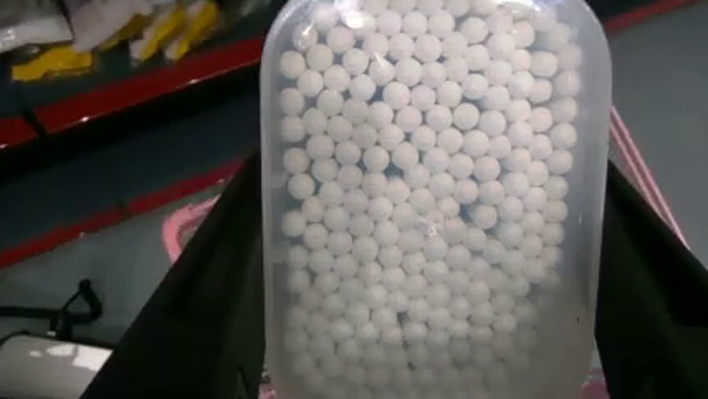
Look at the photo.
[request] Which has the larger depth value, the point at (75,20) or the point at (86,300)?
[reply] The point at (86,300).
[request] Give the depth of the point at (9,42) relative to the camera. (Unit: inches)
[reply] 28.0 inches.
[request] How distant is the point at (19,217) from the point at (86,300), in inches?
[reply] 8.3 inches.
